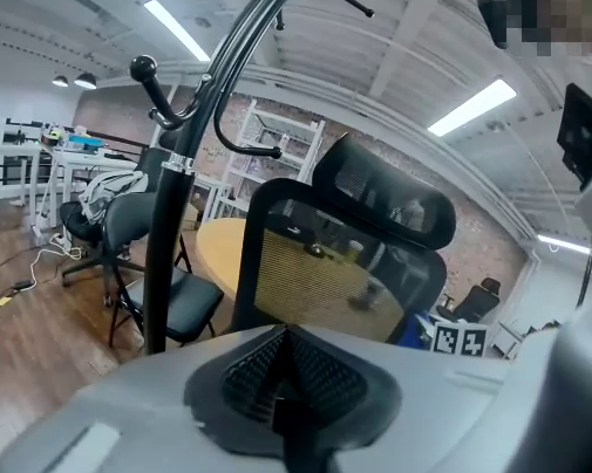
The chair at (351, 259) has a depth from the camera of 366 mm.
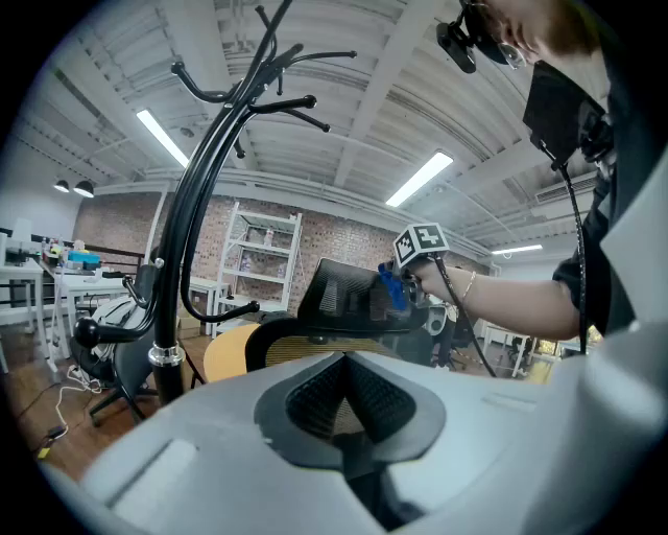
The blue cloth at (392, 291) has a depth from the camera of 394 mm.
